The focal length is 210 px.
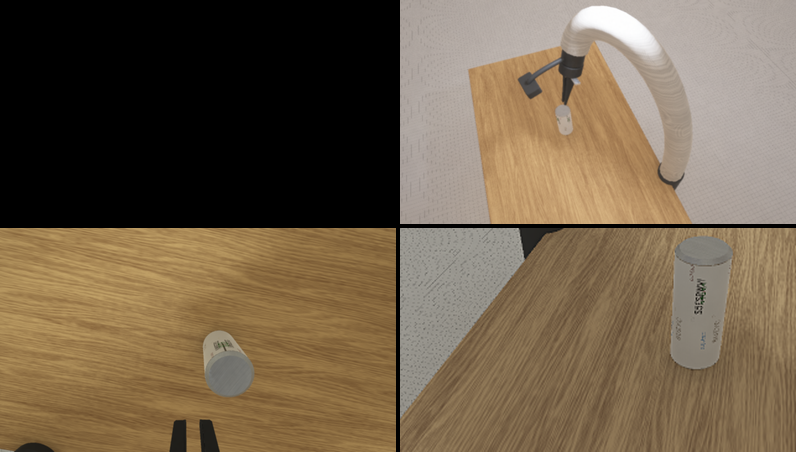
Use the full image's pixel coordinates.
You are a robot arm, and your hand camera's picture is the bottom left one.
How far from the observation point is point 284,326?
13.49 inches

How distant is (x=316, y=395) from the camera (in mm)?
369

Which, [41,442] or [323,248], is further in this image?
[41,442]

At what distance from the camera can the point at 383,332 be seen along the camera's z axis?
0.343 meters

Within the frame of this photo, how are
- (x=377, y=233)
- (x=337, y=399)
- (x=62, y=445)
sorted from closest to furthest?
(x=377, y=233), (x=337, y=399), (x=62, y=445)

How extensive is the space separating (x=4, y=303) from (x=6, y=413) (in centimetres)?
20.2

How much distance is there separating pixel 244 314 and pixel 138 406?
24.8cm

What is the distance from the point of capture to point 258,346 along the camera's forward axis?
0.350 meters

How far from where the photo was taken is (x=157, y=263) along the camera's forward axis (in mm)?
323

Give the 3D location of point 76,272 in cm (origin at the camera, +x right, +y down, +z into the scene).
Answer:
(-19.1, -10.6, 32.7)

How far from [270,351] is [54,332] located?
364mm

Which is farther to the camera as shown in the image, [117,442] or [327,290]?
[117,442]

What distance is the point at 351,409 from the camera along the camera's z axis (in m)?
0.374

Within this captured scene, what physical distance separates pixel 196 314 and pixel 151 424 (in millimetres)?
219

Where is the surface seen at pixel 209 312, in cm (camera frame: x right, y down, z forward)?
(1.9, -4.4, 33.9)

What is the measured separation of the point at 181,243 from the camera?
0.317 m

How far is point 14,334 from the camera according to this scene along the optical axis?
349 millimetres
